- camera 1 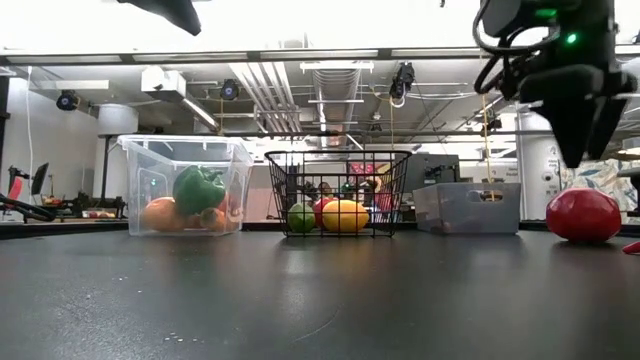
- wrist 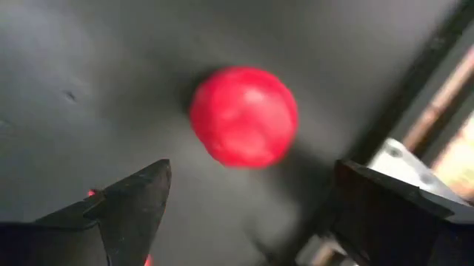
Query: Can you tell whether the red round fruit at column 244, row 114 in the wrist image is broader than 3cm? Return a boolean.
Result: true
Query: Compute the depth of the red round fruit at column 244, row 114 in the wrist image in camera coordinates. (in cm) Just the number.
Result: 14.5
